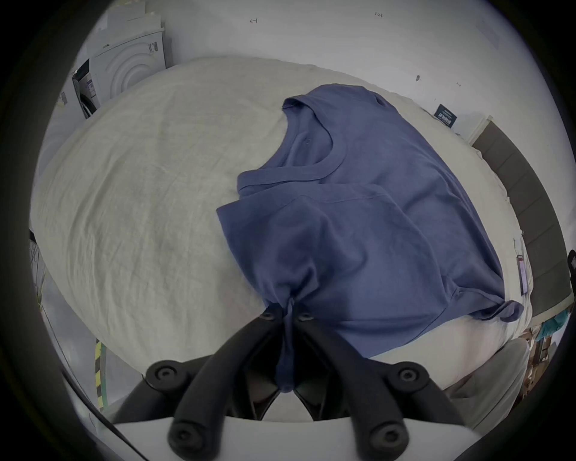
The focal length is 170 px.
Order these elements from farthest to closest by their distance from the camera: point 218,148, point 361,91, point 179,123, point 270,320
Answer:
point 361,91, point 179,123, point 218,148, point 270,320

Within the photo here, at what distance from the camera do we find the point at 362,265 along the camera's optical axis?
13.4 centimetres

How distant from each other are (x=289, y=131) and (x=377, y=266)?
7.63 inches

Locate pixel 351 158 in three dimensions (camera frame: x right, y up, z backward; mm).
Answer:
(77, 90, -189)

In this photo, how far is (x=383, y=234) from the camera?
0.497 feet

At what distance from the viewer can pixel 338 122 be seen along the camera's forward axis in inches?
8.56

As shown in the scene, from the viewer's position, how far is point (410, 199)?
17.7 cm

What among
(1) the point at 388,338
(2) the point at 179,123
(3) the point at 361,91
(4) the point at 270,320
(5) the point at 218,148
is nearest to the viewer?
(4) the point at 270,320

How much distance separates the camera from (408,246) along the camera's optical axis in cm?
14.7

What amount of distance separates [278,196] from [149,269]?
13.0cm

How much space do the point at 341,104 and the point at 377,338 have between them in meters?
0.35

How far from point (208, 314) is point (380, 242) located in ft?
0.52

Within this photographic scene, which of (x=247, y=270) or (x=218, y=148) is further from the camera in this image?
(x=218, y=148)

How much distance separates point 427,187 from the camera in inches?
7.52

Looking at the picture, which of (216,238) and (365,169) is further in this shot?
(365,169)

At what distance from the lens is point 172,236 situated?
12.4cm

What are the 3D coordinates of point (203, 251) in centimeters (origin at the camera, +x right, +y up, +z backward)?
(-6.7, -1.6, -12.4)

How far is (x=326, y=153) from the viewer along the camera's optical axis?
0.18 metres

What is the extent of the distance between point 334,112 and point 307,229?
0.724 feet

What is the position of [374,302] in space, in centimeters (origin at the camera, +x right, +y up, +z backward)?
(7.3, -6.1, -12.5)

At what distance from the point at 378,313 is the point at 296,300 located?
74mm

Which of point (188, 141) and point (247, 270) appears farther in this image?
point (188, 141)

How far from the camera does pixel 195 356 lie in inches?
3.51
